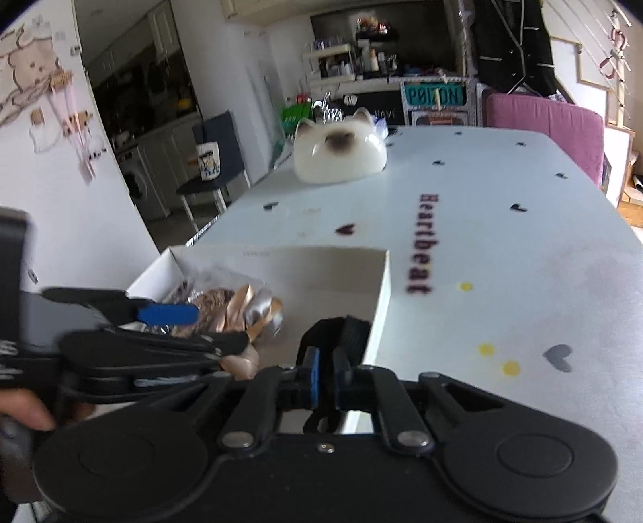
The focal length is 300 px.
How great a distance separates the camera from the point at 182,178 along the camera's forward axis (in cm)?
235.1

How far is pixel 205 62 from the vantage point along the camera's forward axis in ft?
5.118

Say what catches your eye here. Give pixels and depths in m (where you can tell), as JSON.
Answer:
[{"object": "black cloth", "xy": [341, 333]}, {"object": "pale table", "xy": [503, 241], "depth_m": 0.307}]

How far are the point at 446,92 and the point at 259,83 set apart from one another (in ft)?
4.287

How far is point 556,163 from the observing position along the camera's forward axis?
46.4cm

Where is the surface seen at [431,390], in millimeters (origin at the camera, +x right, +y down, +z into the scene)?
(29, 31, 76)

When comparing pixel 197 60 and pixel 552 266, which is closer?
pixel 552 266

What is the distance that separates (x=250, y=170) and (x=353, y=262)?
2073 millimetres

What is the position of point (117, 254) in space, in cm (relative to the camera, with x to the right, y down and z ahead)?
(-93.8, -11.1, 109.7)

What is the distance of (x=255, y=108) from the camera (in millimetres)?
1832

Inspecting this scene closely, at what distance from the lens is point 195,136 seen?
5.176ft

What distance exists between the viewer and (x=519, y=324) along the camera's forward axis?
0.718 feet

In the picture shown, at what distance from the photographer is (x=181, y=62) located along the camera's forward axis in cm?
166.1

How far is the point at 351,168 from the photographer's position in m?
0.493

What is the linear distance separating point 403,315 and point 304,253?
10.7 cm

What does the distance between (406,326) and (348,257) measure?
0.078 m

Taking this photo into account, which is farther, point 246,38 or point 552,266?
point 246,38
